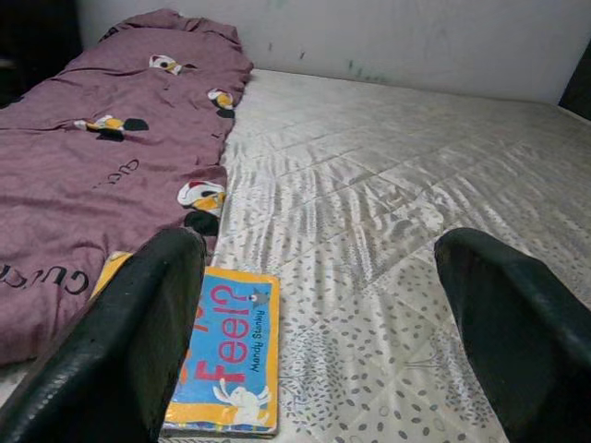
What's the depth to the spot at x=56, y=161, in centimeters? 61.1 cm
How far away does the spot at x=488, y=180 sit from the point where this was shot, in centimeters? 79.5 cm
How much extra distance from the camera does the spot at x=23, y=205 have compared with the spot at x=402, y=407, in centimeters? 15.3 cm
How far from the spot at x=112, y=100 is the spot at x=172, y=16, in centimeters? 56.0 cm
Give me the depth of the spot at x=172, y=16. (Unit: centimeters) 123.9 cm
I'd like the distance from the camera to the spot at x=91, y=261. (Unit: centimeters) 38.6 cm
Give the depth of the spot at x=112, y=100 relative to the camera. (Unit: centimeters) 84.8 cm
